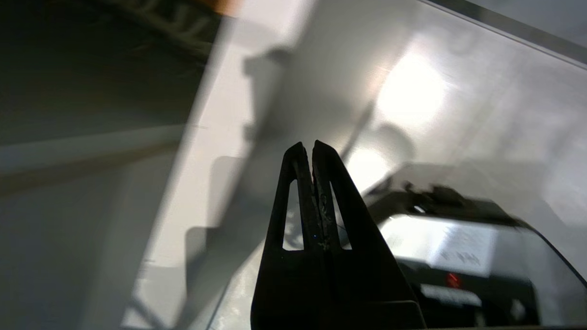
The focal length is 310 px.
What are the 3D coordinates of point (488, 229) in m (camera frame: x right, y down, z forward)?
(0.359, 0.119, 0.579)

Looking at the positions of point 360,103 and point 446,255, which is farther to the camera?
point 360,103

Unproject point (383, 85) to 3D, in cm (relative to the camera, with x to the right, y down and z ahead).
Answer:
(24.3, -21.4, 85.5)

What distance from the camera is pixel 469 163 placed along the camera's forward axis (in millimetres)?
810

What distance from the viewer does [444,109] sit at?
31.97 inches

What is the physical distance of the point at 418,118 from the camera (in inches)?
32.92

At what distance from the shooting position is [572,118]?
0.726 meters

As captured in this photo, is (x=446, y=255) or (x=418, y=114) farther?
(x=418, y=114)

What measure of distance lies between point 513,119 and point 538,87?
0.277ft

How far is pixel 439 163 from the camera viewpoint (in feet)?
2.742

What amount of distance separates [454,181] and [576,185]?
254 millimetres

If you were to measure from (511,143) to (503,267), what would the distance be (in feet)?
1.126

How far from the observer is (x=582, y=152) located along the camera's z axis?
727 mm

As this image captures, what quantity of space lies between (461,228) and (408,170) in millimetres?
292

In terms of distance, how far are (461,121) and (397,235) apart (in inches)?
14.45

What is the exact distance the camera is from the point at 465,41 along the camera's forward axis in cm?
77.4

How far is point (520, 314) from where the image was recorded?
1.888ft

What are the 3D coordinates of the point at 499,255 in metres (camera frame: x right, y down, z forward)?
(0.379, 0.168, 0.576)

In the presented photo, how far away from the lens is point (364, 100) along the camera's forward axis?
34.60 inches

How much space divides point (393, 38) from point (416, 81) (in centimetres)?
12.9
